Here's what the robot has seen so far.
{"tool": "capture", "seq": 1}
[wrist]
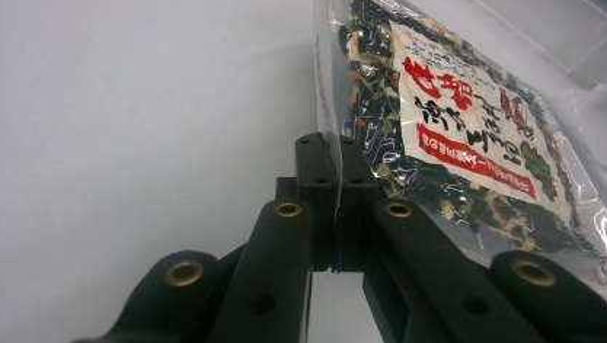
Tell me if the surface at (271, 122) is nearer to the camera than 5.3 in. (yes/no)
no

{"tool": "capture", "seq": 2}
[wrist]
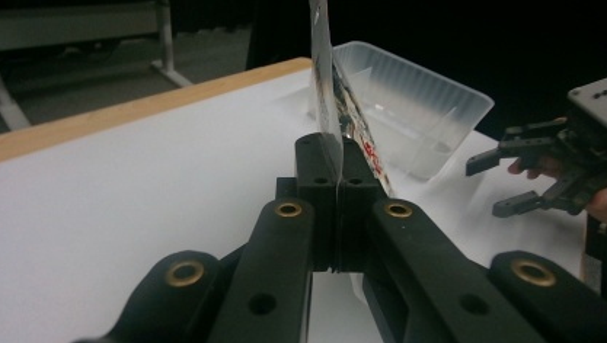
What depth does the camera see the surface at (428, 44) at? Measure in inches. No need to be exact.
about 35 in

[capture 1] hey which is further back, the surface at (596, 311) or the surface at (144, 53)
the surface at (144, 53)

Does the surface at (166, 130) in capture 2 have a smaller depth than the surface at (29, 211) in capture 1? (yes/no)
no

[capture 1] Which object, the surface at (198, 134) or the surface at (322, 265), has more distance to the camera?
the surface at (198, 134)

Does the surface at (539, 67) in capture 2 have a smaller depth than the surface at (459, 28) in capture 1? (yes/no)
no

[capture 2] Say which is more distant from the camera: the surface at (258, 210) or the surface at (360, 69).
the surface at (360, 69)

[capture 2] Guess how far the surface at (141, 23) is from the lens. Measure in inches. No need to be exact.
about 63 in

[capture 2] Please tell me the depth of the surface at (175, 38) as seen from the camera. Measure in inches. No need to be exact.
about 89 in

